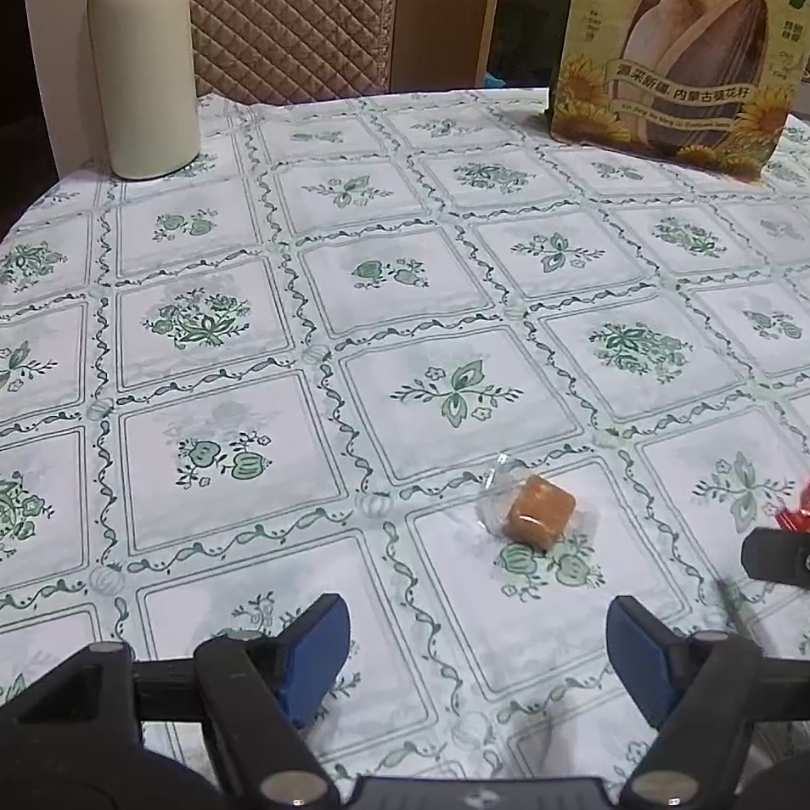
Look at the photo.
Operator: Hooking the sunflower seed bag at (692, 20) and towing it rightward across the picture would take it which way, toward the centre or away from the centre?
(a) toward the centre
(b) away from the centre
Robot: (b) away from the centre
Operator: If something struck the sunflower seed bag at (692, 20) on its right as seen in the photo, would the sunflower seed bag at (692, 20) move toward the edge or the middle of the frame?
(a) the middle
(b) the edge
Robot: (a) the middle
